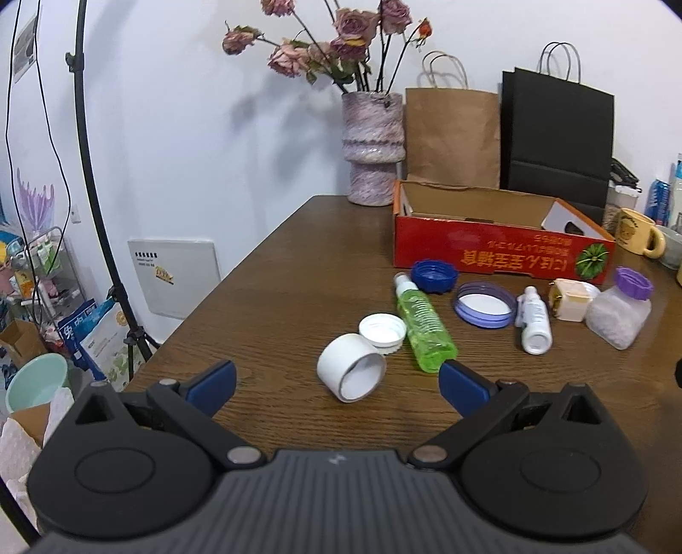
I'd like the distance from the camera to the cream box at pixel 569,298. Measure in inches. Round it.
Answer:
The cream box at pixel 569,298 lies at roughly 11 inches from the camera.
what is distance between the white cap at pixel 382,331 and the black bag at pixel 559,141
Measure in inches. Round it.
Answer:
The estimated distance from the black bag at pixel 559,141 to the white cap at pixel 382,331 is 22 inches.
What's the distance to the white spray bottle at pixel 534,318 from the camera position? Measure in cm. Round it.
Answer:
Relative to the camera, the white spray bottle at pixel 534,318 sits at a depth of 26 centimetres.
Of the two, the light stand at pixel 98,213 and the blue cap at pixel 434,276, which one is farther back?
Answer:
Of the light stand at pixel 98,213 and the blue cap at pixel 434,276, the camera is farther from the light stand.
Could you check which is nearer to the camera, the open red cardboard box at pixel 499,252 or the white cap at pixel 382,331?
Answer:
In the comparison between the open red cardboard box at pixel 499,252 and the white cap at pixel 382,331, the closer to the camera is the white cap.
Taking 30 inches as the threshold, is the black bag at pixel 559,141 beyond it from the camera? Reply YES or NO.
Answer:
NO.
